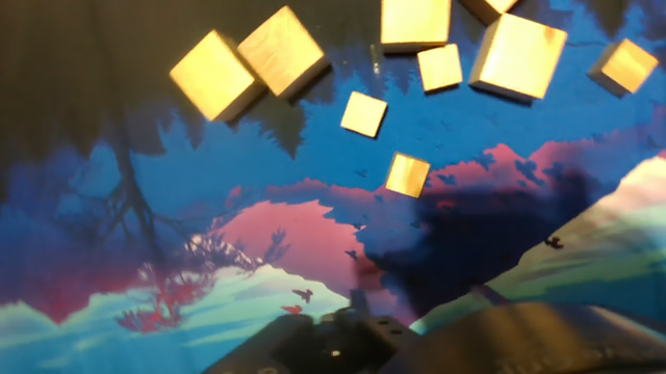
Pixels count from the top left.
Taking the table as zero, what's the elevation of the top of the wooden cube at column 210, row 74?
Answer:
1.9 inches
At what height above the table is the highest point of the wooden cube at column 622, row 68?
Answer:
1.2 inches
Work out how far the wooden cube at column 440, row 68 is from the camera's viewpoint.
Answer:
14.7 inches
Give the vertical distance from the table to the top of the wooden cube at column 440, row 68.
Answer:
1.2 inches
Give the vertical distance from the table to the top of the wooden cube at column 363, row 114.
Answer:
1.2 inches
